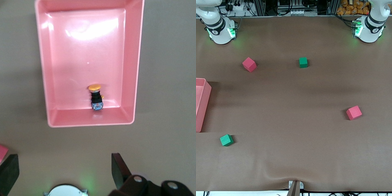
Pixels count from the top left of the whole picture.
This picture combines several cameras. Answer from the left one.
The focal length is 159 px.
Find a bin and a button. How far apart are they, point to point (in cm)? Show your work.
Bin: pixel (85, 121), depth ≈ 46.4 cm
Button: pixel (96, 97), depth ≈ 49.6 cm
Offset in the image plane ≈ 8.0 cm
Depth offset = 49.6 - 46.4 = 3.2 cm
Distance = √(offset in the image plane² + depth offset²) = √(8.0² + 3.2²) = 8.6 cm
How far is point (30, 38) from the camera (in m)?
0.462
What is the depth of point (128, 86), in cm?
45.7
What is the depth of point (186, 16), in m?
0.443
